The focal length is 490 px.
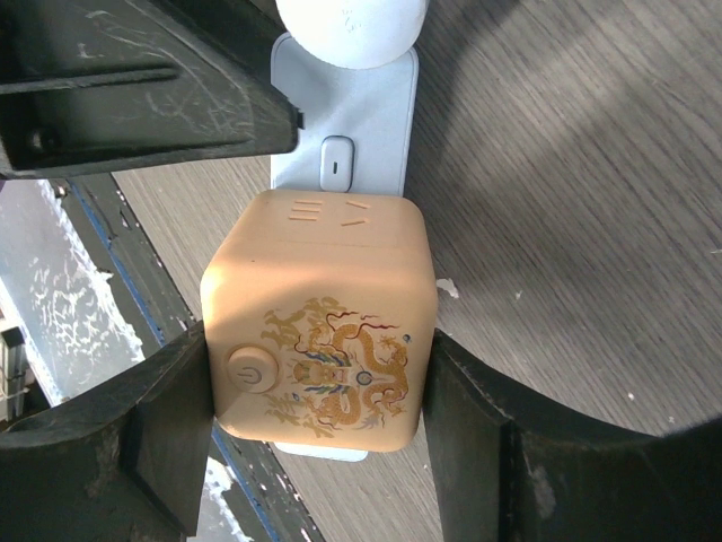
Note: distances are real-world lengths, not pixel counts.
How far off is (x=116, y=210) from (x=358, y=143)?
27.2 cm

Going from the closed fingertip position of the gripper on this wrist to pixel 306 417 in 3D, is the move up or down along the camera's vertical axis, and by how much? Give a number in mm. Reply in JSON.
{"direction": "down", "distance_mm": 18}

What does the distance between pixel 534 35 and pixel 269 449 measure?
28.0 centimetres

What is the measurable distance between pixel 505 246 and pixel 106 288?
362 millimetres

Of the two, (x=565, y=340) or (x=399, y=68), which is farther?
(x=565, y=340)

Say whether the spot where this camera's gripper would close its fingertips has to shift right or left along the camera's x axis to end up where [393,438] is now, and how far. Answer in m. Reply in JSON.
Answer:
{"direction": "right", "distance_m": 0.021}

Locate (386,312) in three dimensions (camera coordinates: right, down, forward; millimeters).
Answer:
(5, 9, 111)

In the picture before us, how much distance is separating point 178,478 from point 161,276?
0.846ft

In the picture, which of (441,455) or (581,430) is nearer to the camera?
(581,430)

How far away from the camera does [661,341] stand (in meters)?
0.144

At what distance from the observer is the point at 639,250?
0.461 feet

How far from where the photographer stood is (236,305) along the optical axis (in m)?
0.111

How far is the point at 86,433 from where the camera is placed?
0.068 metres

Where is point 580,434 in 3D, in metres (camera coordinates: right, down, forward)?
(0.030, 0.023, 0.069)

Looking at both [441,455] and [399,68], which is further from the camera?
[399,68]

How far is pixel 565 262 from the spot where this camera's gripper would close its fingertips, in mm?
79

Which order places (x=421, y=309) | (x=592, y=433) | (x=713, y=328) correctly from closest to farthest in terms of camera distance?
(x=592, y=433) < (x=421, y=309) < (x=713, y=328)

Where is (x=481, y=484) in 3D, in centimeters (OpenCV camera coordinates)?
(2.1, 3.7, 8.6)

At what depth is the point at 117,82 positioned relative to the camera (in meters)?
0.130

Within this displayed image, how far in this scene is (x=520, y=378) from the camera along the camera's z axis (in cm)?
17.8

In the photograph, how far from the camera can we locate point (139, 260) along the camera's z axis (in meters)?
0.355

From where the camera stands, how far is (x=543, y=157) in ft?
0.488

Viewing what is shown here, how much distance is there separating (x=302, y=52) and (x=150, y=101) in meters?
0.045

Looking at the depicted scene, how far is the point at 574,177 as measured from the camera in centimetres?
14.5

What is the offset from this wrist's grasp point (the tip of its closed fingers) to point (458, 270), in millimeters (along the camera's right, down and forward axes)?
(48, -20, 32)

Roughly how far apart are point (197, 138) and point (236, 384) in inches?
2.72

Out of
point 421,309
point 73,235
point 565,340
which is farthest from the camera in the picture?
point 73,235
